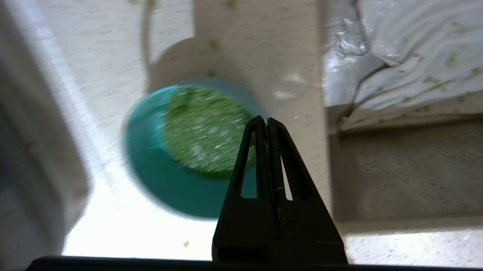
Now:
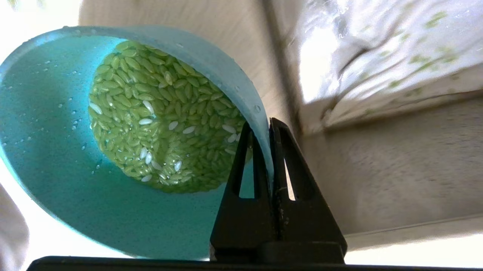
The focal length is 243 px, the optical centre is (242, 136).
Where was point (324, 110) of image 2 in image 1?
[340, 116]
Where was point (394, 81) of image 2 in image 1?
[408, 97]
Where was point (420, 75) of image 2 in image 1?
[431, 94]
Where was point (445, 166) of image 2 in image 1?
[445, 174]
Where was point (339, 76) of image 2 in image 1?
[358, 86]
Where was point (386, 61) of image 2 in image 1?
[403, 78]
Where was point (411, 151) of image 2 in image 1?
[416, 159]
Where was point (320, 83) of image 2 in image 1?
[341, 91]
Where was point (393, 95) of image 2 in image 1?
[405, 109]
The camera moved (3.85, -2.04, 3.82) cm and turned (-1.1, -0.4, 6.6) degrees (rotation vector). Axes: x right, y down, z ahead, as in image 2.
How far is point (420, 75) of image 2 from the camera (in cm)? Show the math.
Match in image 1: (431, 94)
Lens distortion: small
Without the rotation = (431, 94) rotated by (1.1, 0.4, -6.6) degrees = (428, 67)
Shift in x = 428 − 420 = 8 px, too small to triangulate
Depth by eye ≈ 29.6 cm
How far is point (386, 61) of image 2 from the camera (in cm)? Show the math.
Match in image 1: (403, 78)
Lens distortion: small
Without the rotation = (403, 78) rotated by (1.1, 0.4, -6.6) degrees = (398, 54)
Shift in x = 398 − 386 = 12 px
Pixels from centre = 398 − 242 = 156 px
Depth = (focal length × move right − pixels from centre × move ahead) / shift = (243 × 3.85 − 156 × 3.82) / 12 = (935.55 − 595.92) / 12 = 339.63 / 12 = 28.3 cm
